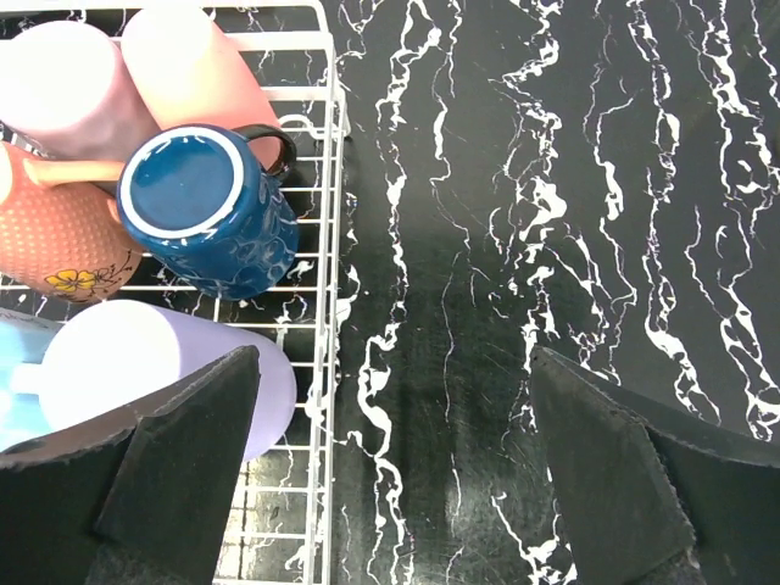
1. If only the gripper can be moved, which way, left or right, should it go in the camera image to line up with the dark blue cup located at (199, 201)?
Left.
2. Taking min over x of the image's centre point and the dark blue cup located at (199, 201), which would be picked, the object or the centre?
The object.
